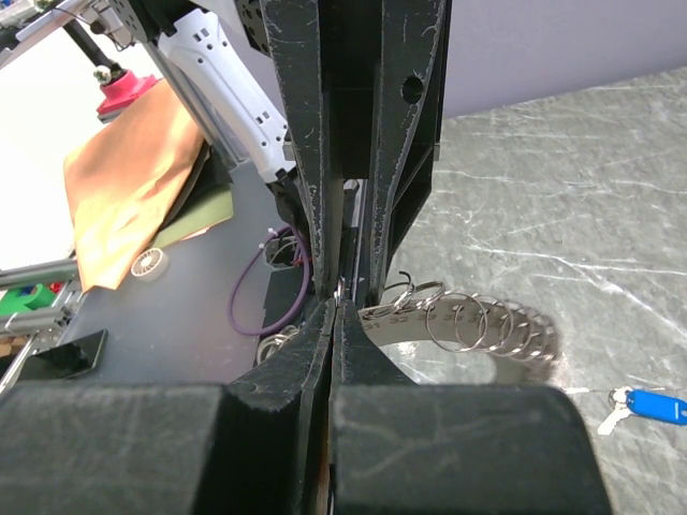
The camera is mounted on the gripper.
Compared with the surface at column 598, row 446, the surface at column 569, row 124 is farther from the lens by 27.6 centimeters.
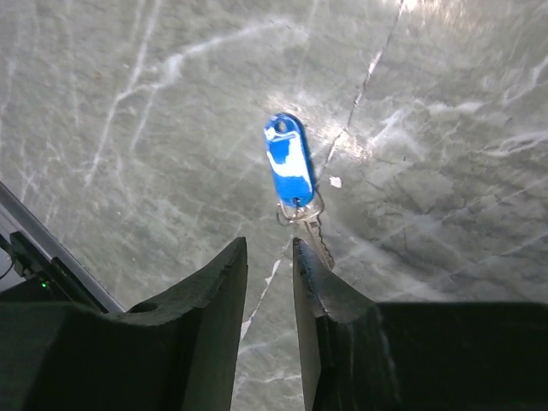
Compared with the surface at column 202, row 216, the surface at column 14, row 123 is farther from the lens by 11.7 centimeters.
